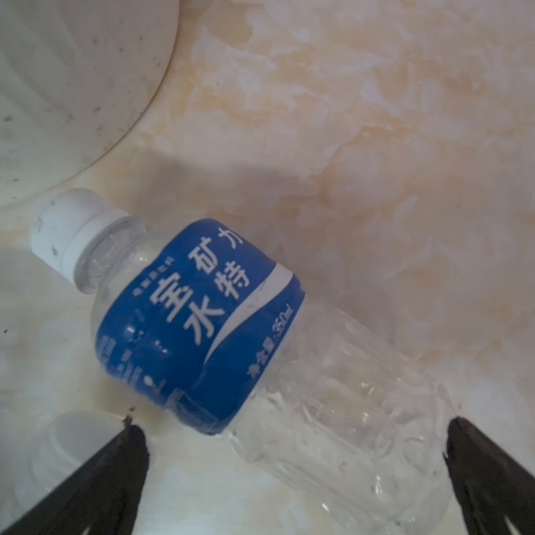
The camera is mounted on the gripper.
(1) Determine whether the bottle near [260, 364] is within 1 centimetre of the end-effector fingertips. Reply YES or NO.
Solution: NO
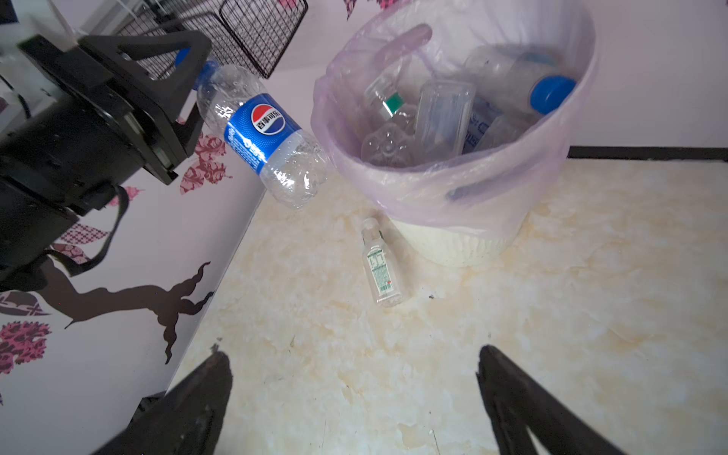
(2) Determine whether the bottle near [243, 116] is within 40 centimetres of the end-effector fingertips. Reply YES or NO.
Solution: YES
